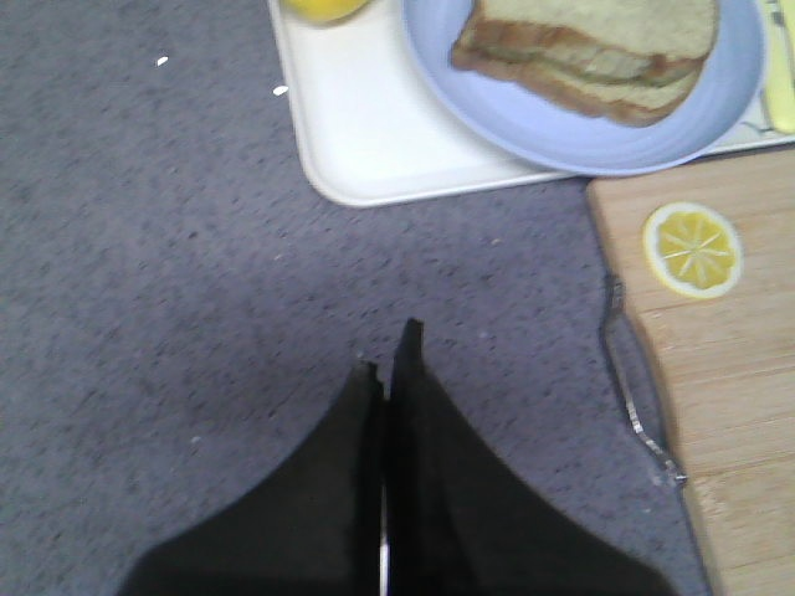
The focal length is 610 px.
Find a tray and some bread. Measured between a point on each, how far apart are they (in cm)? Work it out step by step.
Tray: at (379, 142), depth ~ 38.3 cm
Bread: at (650, 42), depth ~ 34.2 cm
Gap across the image ~ 15.9 cm
Depth gap = 38.3 - 34.2 = 4.1 cm
Distance = sqrt(gap across the image**2 + depth gap**2) = sqrt(15.9**2 + 4.1**2) = 16.4 cm
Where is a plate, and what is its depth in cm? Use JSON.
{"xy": [542, 133], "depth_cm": 38.9}
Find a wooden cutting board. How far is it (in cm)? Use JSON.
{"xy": [722, 353], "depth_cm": 34.3}
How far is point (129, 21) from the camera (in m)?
0.396
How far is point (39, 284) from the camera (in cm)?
34.1
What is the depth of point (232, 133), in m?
0.376
